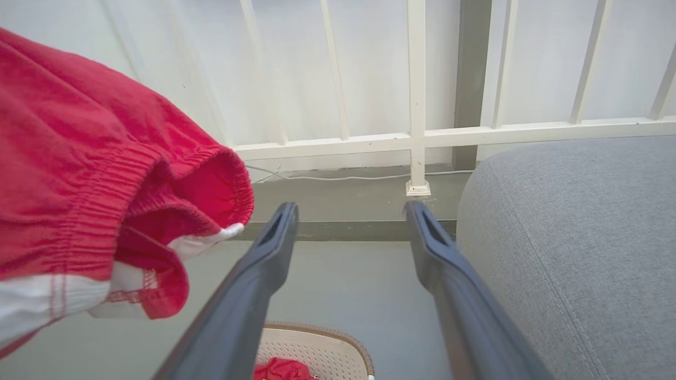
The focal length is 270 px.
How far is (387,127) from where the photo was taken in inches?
38.19

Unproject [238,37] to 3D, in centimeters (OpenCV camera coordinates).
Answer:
(-32.9, -50.2, 88.6)

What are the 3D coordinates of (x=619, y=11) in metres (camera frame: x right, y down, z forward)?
(0.712, -0.451, 0.627)

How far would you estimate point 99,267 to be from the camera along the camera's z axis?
0.323 ft

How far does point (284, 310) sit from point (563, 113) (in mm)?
985

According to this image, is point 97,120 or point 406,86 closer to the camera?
point 97,120

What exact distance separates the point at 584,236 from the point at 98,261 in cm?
36.5

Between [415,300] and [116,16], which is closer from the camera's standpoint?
[415,300]

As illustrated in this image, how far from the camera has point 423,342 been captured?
20.41 inches

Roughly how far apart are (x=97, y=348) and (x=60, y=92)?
79.4 centimetres

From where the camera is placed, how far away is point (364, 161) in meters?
1.039

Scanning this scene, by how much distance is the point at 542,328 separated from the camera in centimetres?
23.1

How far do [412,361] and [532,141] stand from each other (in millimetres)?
585

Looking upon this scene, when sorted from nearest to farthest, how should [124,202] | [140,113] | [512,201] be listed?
[124,202]
[140,113]
[512,201]

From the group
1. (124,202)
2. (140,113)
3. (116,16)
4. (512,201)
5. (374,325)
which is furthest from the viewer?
(116,16)

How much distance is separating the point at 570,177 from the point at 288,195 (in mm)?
746

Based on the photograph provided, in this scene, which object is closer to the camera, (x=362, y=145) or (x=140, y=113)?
(x=140, y=113)

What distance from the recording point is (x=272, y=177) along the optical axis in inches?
41.85

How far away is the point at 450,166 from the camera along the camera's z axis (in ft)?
3.085

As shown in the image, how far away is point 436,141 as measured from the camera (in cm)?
71.6

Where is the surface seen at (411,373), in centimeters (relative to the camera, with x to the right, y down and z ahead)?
(13.0, 32.5, 47.7)

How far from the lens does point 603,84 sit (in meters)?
0.719

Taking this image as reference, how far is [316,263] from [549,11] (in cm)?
91.9
